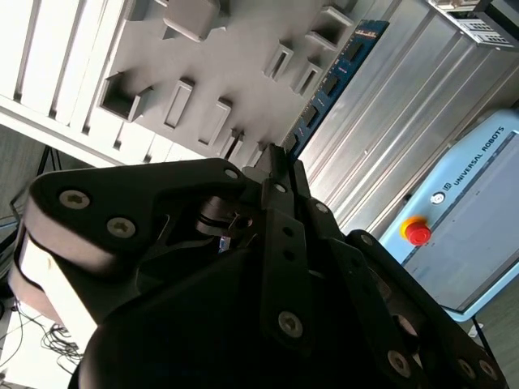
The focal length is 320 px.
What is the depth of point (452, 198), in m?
0.397
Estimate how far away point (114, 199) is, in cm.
8.1
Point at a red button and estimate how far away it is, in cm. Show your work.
Position in the image: (417, 231)
Edge pixels: (411, 224), (425, 243)
Span in pixels = √((425 − 411)² + (243 − 224)²) = 24 px
Real span ≈ 3.0 cm
Distance = focal length × real span ÷ span in pixels = 320 × 3.0 ÷ 24 = 40.0 cm
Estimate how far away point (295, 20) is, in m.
0.329
